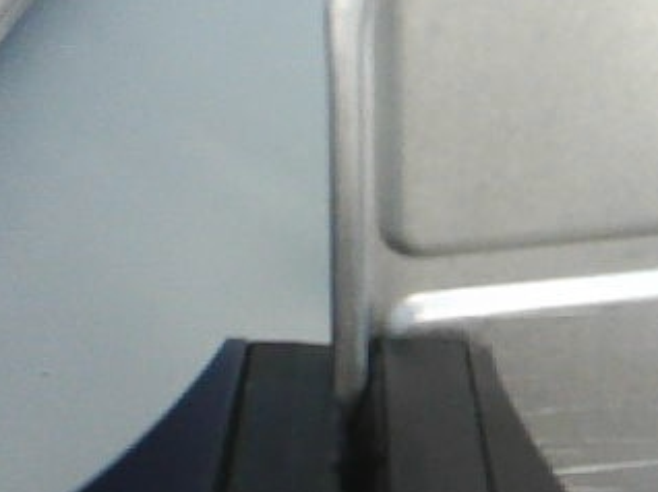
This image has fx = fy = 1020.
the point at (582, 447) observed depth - 15.2 cm.
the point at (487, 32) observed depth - 13.1 cm.
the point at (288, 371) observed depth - 10.7 cm.
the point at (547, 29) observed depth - 13.2 cm.
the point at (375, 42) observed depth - 12.2 cm.
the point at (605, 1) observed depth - 13.3 cm.
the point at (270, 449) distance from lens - 9.3 cm.
